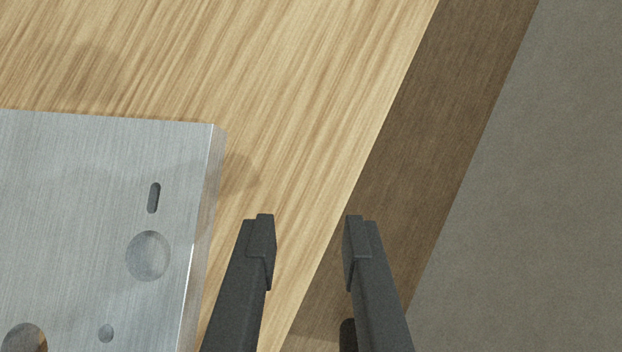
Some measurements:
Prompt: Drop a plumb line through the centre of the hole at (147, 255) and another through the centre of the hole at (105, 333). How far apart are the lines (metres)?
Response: roughly 0.06 m

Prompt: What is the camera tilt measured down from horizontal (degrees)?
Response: roughly 80 deg

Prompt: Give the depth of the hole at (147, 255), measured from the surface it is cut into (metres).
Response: roughly 0.01 m

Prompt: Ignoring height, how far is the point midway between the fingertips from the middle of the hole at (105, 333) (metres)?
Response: roughly 0.16 m

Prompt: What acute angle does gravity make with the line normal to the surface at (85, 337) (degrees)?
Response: roughly 0 deg

